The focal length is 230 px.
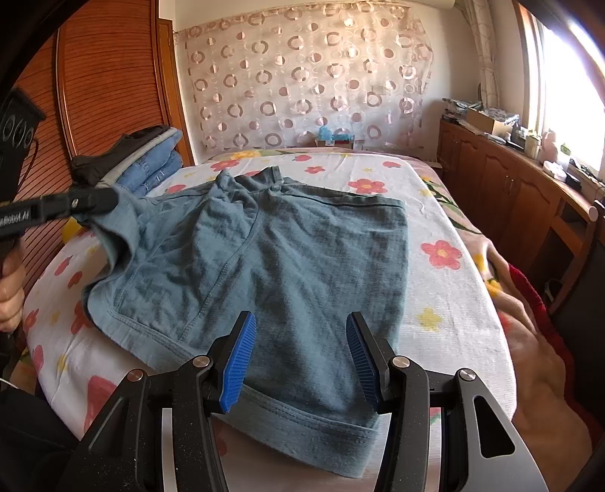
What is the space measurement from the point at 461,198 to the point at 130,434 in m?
2.074

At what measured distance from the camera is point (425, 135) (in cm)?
180.3

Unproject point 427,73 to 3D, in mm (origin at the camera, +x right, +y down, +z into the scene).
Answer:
(1114, -1668, 1417)

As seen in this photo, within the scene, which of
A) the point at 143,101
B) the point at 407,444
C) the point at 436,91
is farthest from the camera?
the point at 436,91

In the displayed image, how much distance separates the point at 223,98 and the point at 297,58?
2.589ft

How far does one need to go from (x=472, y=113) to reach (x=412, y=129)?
64.3 centimetres

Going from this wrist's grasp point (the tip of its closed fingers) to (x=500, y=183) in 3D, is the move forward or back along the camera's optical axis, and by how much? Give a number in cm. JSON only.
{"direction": "forward", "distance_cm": 92.0}

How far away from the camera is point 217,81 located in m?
1.718

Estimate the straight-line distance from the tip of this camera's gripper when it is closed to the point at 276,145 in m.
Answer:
2.312

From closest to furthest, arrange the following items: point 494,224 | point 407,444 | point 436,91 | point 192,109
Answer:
1. point 407,444
2. point 494,224
3. point 436,91
4. point 192,109

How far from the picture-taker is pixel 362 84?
1638mm

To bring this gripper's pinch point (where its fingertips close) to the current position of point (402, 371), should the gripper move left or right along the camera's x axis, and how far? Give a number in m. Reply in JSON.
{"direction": "right", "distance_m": 0.033}

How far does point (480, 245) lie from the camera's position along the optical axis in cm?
49.8

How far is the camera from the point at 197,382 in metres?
0.066

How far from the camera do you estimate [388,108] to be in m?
1.723

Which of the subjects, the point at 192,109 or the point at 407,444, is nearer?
the point at 407,444

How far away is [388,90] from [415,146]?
0.579 metres

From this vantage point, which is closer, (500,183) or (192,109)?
(500,183)

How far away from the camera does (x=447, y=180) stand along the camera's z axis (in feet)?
5.698

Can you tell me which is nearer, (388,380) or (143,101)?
(388,380)

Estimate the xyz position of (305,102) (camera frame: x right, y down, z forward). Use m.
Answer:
(0.046, -1.438, 1.828)

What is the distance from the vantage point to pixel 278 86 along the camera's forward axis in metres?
1.739

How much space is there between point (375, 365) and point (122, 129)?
1340 mm

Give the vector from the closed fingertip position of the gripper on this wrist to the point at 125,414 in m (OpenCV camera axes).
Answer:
(-0.057, 0.012, -0.079)

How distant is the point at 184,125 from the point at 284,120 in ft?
3.328

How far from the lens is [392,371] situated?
74mm

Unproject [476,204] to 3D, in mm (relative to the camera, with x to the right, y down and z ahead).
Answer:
(1242, -417, 1350)
